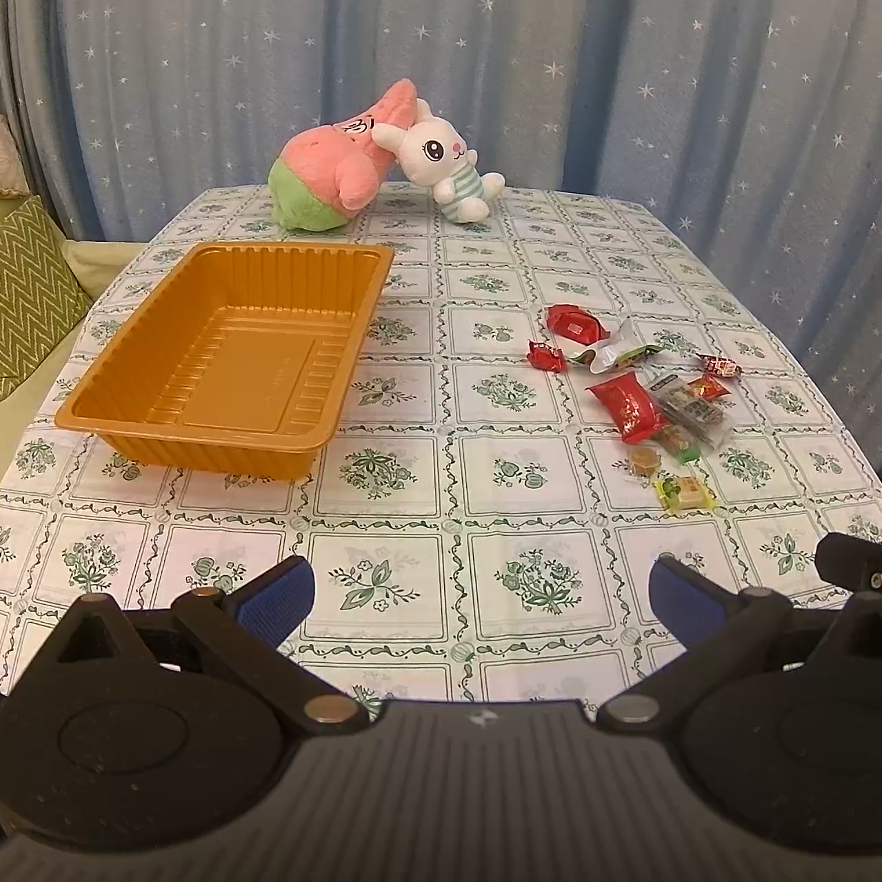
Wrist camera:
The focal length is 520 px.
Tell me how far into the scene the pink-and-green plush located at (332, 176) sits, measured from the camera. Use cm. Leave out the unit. 53.7
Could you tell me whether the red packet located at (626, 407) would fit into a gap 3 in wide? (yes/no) Yes.
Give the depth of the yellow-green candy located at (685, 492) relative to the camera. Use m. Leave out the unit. 0.357
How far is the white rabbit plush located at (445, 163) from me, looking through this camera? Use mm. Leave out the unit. 594
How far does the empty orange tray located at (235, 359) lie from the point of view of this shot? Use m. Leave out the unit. 0.420
